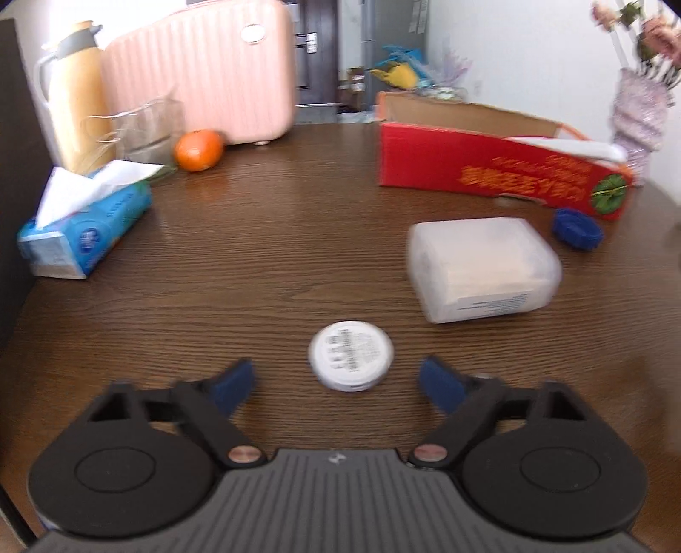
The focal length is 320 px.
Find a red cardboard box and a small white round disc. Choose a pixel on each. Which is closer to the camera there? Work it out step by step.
Red cardboard box: pixel (436, 144), depth ≈ 27.5 cm
Small white round disc: pixel (348, 354), depth ≈ 15.9 cm
Compare the depths: 15.9 < 27.5
Closer to the camera: small white round disc
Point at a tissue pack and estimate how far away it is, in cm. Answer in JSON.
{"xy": [69, 246], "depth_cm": 19.4}
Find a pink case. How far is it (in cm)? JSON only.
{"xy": [218, 56], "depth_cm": 32.6}
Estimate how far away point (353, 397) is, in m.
0.150
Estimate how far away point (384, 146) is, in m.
0.286
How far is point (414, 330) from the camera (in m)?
0.180
